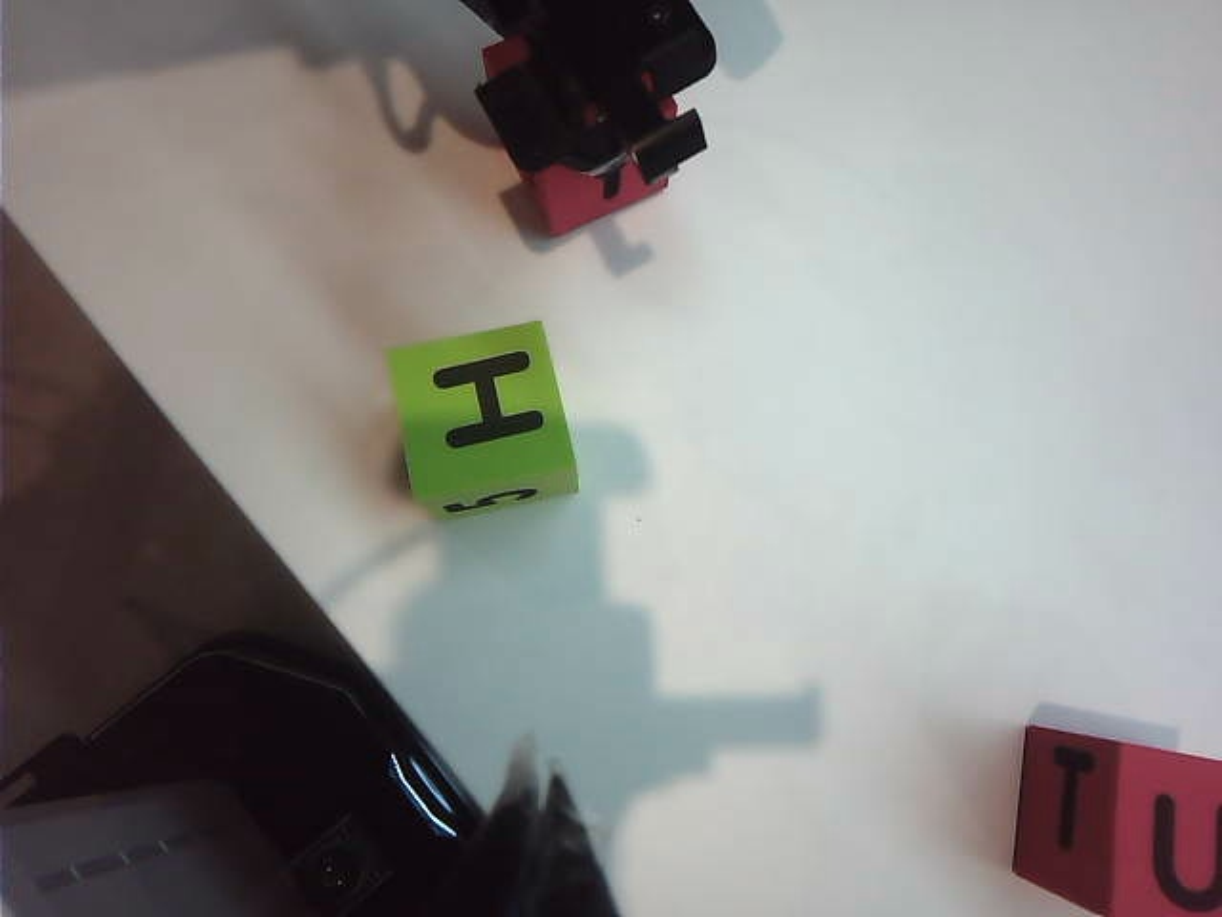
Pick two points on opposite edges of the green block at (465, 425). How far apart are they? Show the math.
Real size ~ 5.0 cm
Edge pixels: (404, 437), (561, 407)
Size in pixels = sqrt((561 - 404)**2 + (437 - 407)**2) = 160 px
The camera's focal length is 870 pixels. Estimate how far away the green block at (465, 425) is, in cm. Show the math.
Depth = focal length * real size / size in pixels = 870 * 5.0 / 160 = 27.2 cm
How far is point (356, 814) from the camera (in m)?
0.862
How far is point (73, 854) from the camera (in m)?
0.545
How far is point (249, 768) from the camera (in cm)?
87.2
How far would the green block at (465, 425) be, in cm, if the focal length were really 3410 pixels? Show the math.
Depth = focal length * real size / size in pixels = 3410 * 5.0 / 160 = 106.6 cm
